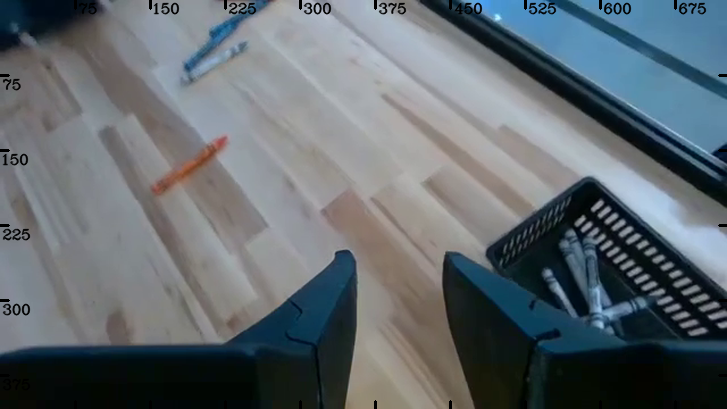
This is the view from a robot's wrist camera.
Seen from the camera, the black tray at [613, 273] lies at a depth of 30.2 cm.
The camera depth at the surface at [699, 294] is 25.7 cm.
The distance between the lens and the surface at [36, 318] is 32.0 cm.
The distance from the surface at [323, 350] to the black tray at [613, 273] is 32.1 cm.
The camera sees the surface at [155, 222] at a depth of 35.6 cm.
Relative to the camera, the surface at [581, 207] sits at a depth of 30.4 cm.
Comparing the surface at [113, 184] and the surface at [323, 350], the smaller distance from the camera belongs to the surface at [323, 350].
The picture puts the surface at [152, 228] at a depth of 35.2 cm.
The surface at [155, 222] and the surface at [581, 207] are 38.8 cm apart.
